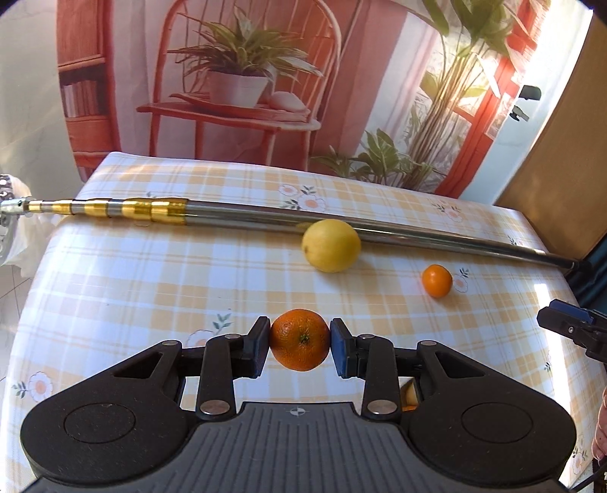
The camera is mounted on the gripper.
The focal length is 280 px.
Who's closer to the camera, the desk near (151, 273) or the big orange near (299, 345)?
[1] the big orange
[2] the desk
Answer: [1] the big orange
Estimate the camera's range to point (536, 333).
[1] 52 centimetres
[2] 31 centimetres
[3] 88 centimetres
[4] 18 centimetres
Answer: [2] 31 centimetres
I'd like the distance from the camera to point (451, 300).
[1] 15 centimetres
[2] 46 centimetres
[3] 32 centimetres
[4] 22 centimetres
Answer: [3] 32 centimetres
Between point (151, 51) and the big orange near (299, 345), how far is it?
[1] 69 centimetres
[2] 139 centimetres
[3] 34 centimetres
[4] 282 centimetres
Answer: [1] 69 centimetres
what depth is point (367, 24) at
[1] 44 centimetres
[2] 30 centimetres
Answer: [1] 44 centimetres
